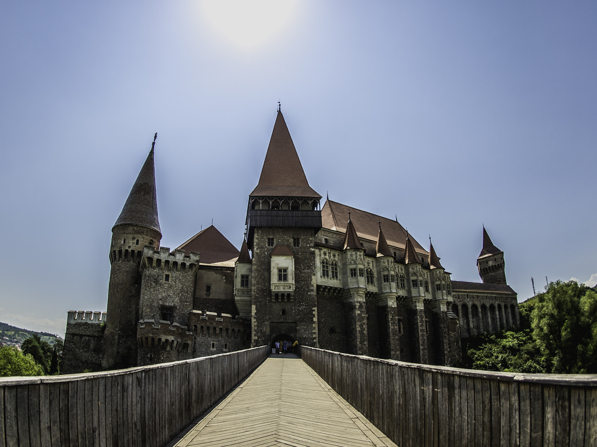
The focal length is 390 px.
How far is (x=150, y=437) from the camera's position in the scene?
485cm

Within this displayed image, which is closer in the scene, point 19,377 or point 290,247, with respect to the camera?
point 19,377

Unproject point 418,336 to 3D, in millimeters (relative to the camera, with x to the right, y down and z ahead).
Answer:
(10384, 9929, 34243)

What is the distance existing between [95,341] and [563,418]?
31.2 meters

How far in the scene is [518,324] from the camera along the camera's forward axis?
49304 millimetres

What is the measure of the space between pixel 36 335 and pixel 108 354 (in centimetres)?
3988

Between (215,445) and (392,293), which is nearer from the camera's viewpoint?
(215,445)

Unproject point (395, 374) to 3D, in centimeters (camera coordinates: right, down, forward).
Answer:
(140, 222, 571)

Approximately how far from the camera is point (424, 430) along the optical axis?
4.65m

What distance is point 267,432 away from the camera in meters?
5.73

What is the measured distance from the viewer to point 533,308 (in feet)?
165

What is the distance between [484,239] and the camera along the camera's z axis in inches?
2377

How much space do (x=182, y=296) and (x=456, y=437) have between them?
2697cm

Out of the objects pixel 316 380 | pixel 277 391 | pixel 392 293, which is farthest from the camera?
pixel 392 293

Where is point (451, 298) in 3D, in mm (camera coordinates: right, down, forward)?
(14942, 7432, 38854)

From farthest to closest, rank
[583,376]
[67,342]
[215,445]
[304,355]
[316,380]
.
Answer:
1. [67,342]
2. [304,355]
3. [316,380]
4. [215,445]
5. [583,376]

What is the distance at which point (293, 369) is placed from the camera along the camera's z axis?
15985mm

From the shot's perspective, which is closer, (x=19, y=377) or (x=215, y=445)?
(x=19, y=377)

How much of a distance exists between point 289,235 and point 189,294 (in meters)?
8.88

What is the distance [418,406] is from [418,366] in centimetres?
54

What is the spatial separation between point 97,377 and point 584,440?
411cm

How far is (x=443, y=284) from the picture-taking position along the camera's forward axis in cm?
3820

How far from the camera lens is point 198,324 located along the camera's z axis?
2700 cm
